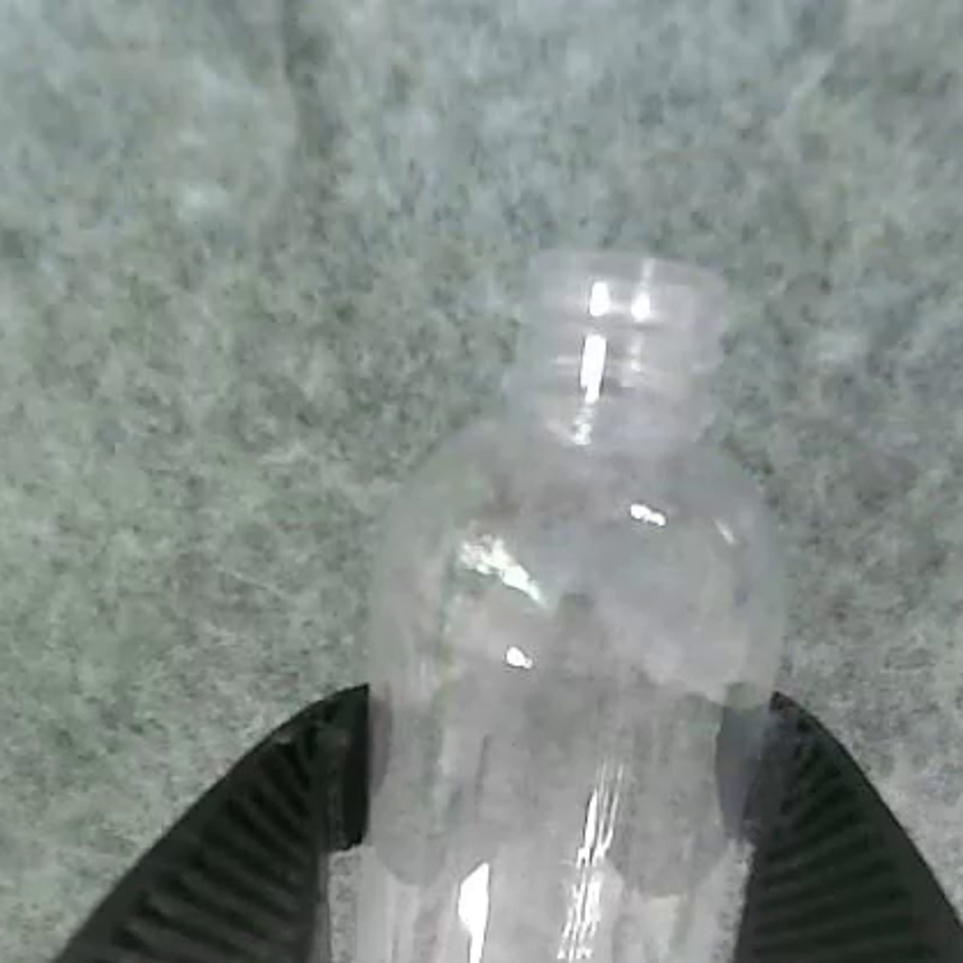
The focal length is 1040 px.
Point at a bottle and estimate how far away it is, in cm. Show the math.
Pixel: (577, 611)
Edge pixels: (371, 673), (769, 695)
Apparent size = √((769 - 371)² + (695 - 673)²) = 399 px
Real size ≈ 4.8 cm
Depth = focal length × real size / apparent size = 1040 × 4.8 / 399 = 12.5 cm
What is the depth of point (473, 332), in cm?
11.3
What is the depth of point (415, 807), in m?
0.126
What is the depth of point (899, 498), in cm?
12.0
